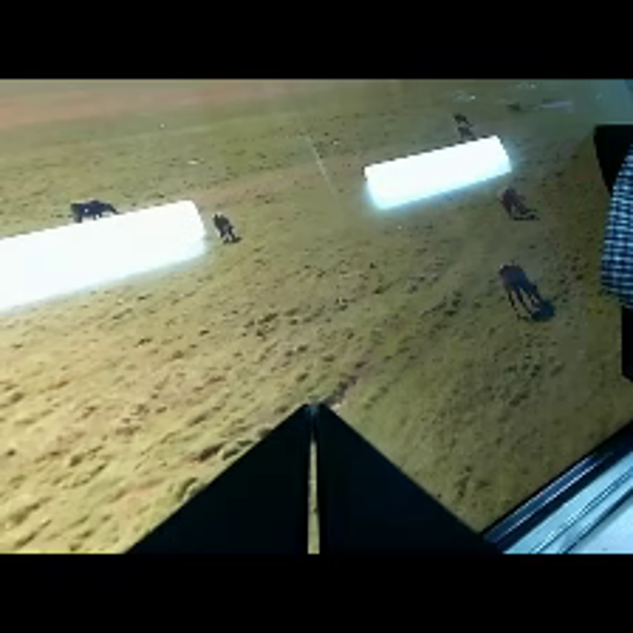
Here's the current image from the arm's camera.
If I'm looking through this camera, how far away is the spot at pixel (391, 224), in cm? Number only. 68.6
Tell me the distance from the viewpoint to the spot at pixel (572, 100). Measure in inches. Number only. 35.7
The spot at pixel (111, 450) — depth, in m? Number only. 0.491
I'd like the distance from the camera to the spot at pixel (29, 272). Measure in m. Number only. 0.496
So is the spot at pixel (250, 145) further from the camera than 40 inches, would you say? no
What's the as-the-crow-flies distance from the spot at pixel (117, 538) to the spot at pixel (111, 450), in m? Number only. 0.061
